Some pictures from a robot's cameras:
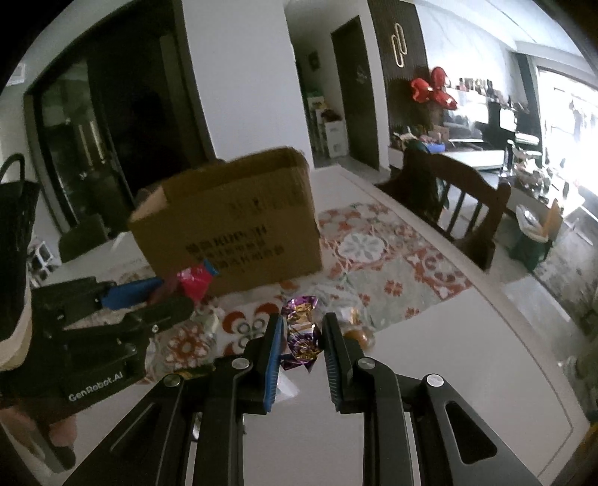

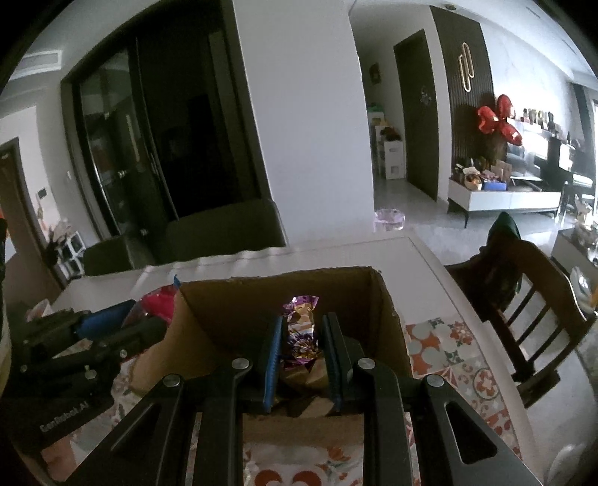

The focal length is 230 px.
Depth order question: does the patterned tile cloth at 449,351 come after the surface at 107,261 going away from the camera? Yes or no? no
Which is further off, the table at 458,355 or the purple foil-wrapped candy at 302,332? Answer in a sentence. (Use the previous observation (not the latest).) Of the table at 458,355 and the purple foil-wrapped candy at 302,332, the camera is farther from the table.
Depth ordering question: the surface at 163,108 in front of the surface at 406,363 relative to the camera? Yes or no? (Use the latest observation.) no
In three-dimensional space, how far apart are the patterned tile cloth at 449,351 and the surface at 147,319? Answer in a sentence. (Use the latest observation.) The surface at 147,319 lies at a distance from the patterned tile cloth at 449,351 of about 14.2 inches.
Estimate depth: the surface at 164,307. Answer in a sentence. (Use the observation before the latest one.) Looking through the camera, the surface at 164,307 is about 5.0 inches away.
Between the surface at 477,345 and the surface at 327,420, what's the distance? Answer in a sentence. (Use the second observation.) The 3D distance between the surface at 477,345 and the surface at 327,420 comes to 11.3 inches.
